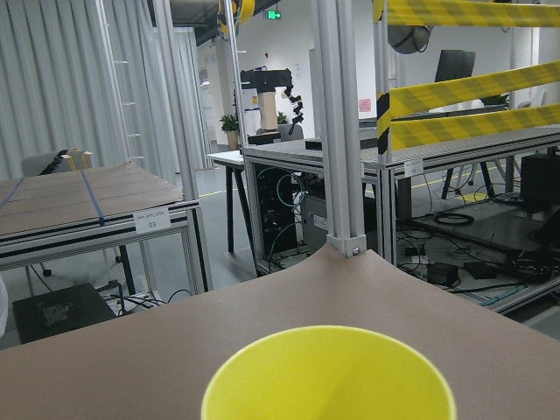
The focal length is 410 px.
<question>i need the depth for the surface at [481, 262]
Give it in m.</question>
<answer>2.120</answer>
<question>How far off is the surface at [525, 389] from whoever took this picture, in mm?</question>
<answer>250</answer>
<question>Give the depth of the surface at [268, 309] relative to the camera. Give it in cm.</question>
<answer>38.1</answer>
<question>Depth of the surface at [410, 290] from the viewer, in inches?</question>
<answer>15.1</answer>
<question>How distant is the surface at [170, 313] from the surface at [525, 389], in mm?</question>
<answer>296</answer>
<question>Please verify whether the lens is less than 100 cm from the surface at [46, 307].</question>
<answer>no</answer>
